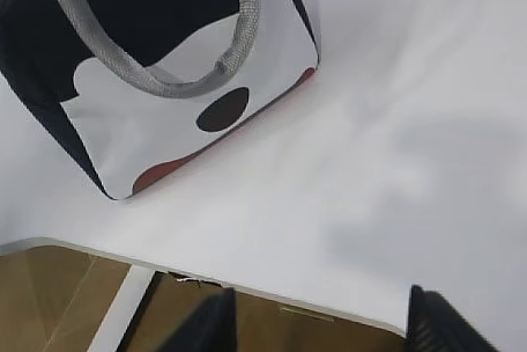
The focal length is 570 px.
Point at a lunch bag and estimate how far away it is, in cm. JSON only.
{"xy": [149, 65], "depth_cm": 40.8}
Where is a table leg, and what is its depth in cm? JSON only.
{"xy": [114, 325], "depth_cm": 130.6}
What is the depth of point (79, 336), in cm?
132.8
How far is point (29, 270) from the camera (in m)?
1.428
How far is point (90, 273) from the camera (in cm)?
140.5
